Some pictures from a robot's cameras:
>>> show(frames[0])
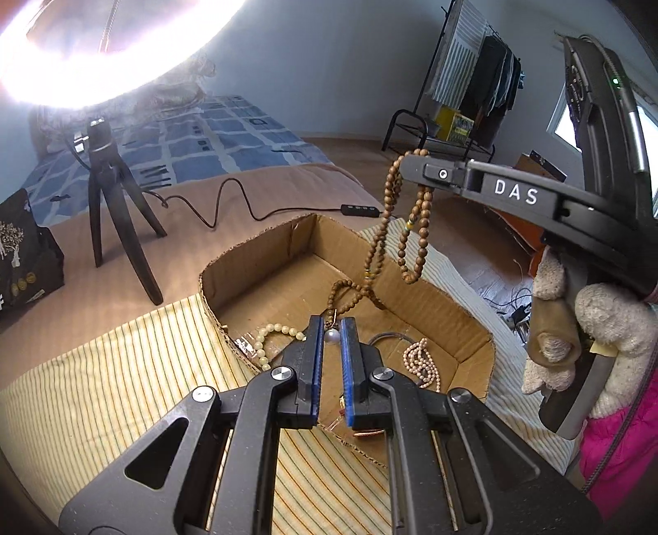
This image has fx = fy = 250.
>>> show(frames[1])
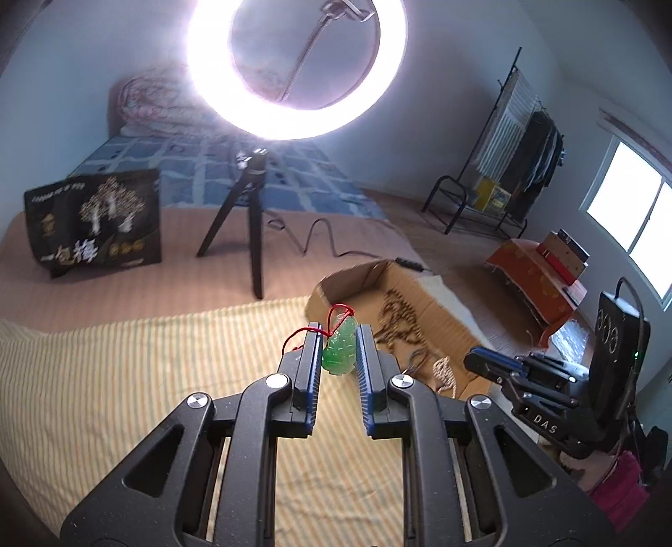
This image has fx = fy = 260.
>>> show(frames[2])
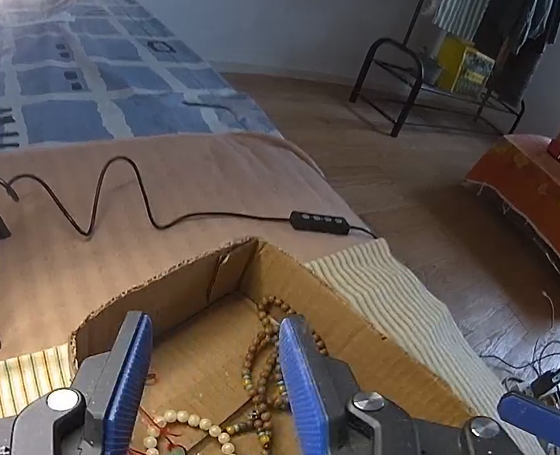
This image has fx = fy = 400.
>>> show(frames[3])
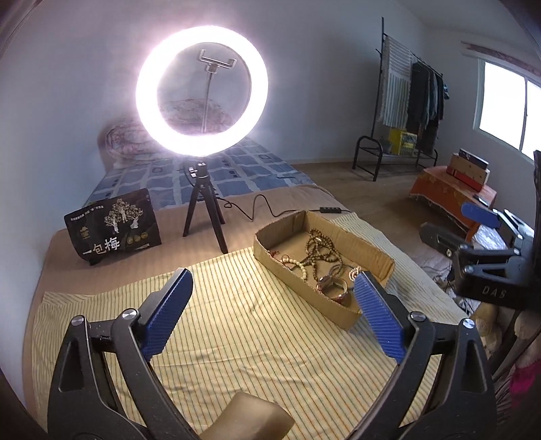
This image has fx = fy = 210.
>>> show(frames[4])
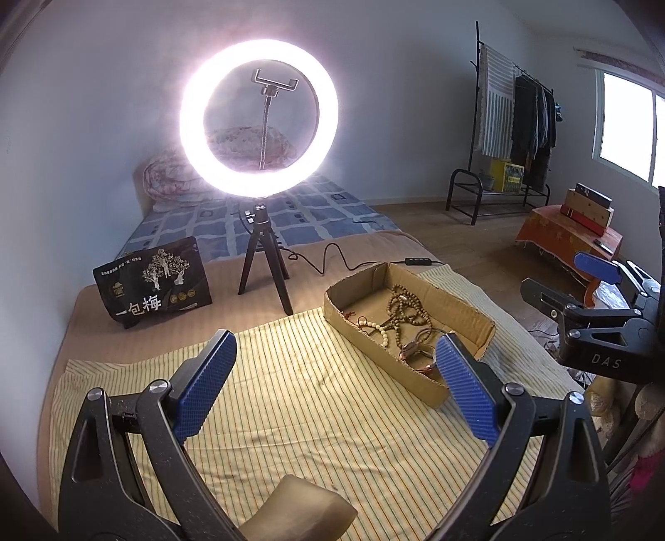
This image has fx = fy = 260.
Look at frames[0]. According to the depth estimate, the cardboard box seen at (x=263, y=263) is 27.2 centimetres from the camera.
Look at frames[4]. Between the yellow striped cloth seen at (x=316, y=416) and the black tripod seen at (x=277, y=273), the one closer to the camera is the yellow striped cloth.
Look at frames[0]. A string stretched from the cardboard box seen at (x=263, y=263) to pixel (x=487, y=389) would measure 26.1 centimetres.
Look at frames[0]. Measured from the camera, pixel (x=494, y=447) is 4.3 centimetres away.
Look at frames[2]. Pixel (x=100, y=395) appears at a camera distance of 7.7 centimetres.
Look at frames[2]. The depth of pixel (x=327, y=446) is 7.0 centimetres.
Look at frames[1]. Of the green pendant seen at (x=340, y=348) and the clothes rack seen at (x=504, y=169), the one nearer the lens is the green pendant.
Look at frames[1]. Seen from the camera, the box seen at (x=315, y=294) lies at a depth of 32.9 centimetres.
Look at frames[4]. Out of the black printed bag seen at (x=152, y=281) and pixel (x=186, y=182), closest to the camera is the black printed bag seen at (x=152, y=281).
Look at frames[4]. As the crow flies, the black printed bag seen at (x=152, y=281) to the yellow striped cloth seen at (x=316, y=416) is 37.6 centimetres.
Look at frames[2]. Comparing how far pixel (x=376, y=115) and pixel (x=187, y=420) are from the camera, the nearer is pixel (x=187, y=420).
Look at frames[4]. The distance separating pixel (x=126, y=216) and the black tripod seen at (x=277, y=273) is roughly 84.8 centimetres.
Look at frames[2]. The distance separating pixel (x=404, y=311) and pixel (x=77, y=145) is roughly 40.8 centimetres.
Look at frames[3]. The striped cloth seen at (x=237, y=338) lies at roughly 28.8 centimetres from the camera.
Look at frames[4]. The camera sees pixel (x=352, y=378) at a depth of 35.1 centimetres.
